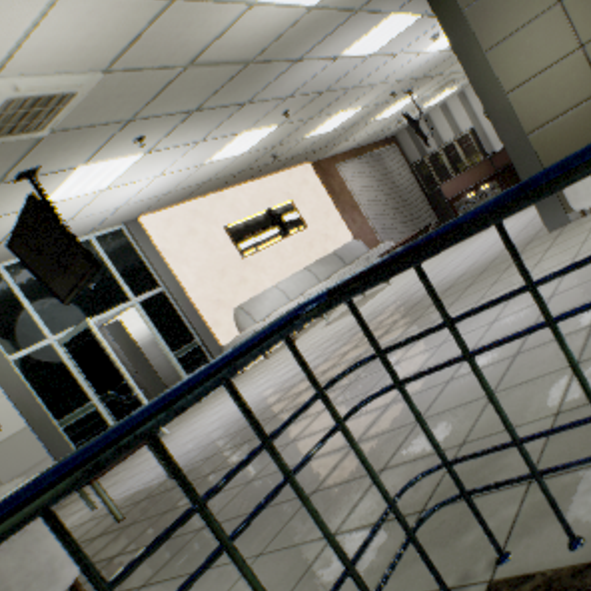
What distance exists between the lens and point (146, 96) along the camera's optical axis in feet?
22.7

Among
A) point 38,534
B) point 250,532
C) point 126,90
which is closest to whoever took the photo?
point 250,532

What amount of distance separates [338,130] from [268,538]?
1219 centimetres

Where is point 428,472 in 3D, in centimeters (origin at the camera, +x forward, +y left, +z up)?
(184, -40, -53)

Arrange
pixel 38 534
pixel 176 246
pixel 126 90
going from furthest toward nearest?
1. pixel 176 246
2. pixel 126 90
3. pixel 38 534

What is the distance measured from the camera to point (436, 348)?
4998 mm

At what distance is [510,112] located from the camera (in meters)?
6.95

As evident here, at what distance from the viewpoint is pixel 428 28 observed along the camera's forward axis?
32.7 feet

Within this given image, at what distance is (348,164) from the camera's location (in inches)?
699

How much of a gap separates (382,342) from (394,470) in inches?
145

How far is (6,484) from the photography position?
859 cm

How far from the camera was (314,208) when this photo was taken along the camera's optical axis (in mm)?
16054

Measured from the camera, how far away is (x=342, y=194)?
17169 mm

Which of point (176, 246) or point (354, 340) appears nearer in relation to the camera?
point (354, 340)

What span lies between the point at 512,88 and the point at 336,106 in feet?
17.7

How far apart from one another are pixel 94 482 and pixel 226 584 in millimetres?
3119

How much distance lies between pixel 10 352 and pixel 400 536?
8.58 m

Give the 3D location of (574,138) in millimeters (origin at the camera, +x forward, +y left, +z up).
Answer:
(6668, -3074, 1731)

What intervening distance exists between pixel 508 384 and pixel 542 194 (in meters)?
2.06

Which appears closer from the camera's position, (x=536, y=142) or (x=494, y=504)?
(x=494, y=504)

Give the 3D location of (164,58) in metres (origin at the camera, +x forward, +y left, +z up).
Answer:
(6.26, 1.08, 2.10)

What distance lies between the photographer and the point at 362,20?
8.01 m

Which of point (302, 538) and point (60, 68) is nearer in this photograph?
point (302, 538)
